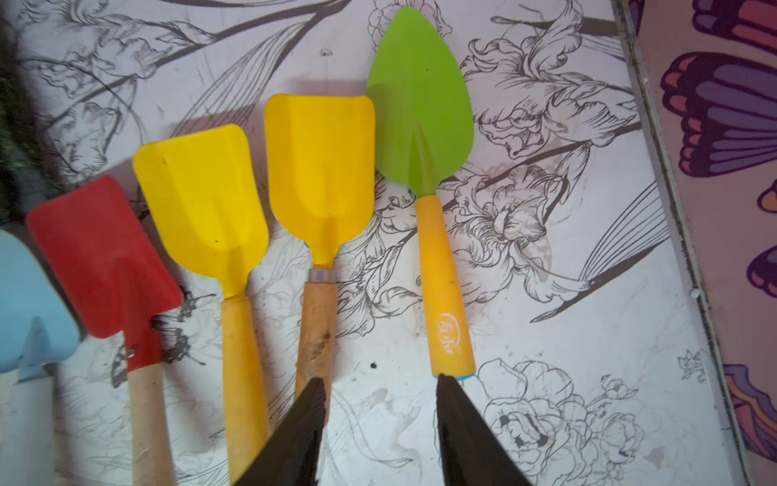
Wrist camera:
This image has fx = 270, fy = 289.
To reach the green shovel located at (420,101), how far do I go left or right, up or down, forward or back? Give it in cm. right 2.4 cm, up 8.3 cm, forward 13.5 cm
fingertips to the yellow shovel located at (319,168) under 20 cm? yes
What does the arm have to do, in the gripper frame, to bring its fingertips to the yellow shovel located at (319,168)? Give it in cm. left 4.3 cm, up 4.6 cm, forward 11.8 cm
